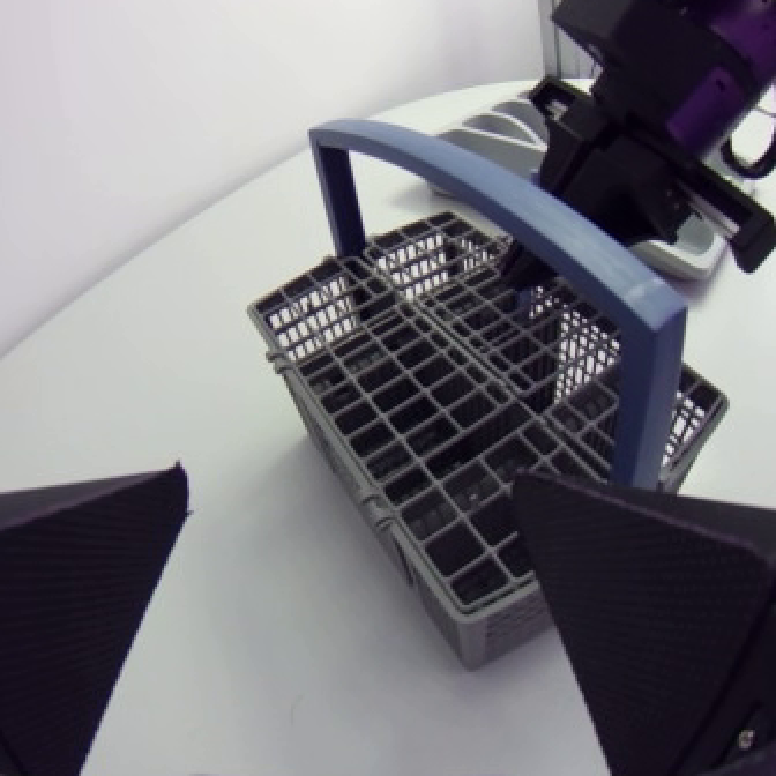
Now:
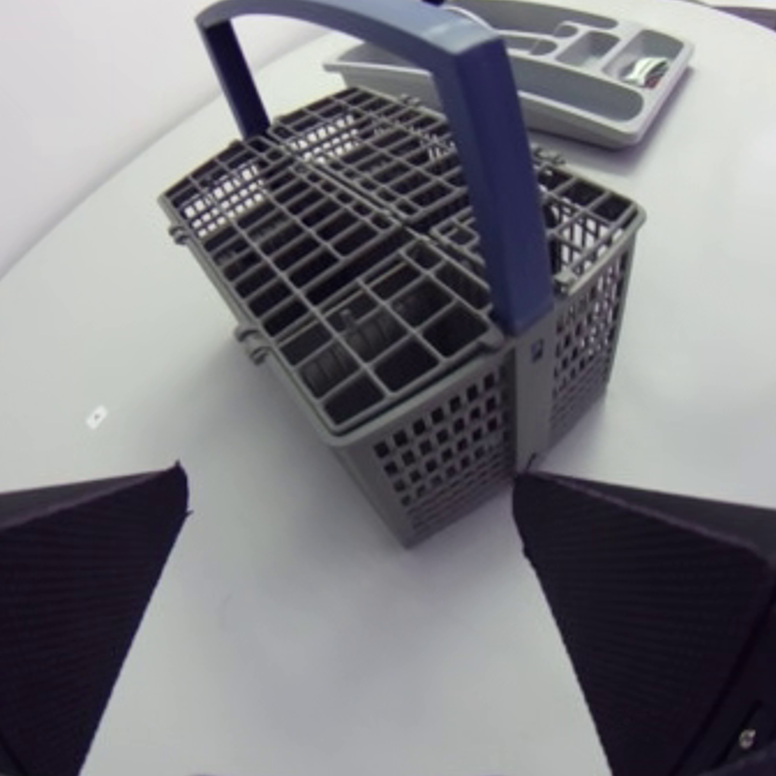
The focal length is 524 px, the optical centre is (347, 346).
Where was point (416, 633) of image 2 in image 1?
[470, 748]
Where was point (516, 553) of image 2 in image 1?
[566, 681]
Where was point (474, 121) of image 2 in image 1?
[651, 374]
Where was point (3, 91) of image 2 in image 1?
[70, 127]
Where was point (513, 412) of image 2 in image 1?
hidden
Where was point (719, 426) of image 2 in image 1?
hidden
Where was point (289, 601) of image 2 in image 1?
[352, 711]
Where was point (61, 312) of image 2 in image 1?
[115, 374]
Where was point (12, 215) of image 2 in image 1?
[66, 256]
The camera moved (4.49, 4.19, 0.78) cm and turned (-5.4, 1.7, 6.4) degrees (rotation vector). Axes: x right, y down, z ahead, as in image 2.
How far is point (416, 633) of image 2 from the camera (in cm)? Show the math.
Same point in image 1: (470, 748)
Lens distortion: too large to triangulate
Estimated depth ≈ 21.3 cm
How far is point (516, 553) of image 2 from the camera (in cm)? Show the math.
Same point in image 1: (566, 681)
Lens distortion: too large to triangulate
Estimated depth ≈ 22.5 cm
